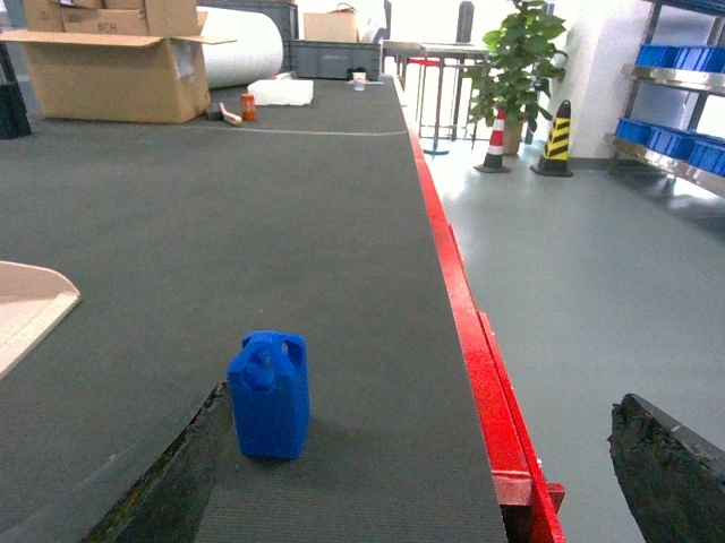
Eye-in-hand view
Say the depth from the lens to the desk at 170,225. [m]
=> 0.738 m or so.
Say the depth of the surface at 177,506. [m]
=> 0.077 m or so.
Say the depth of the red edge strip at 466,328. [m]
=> 0.503 m or so.
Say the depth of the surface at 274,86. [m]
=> 1.863 m or so.
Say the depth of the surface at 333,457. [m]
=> 0.339 m or so.
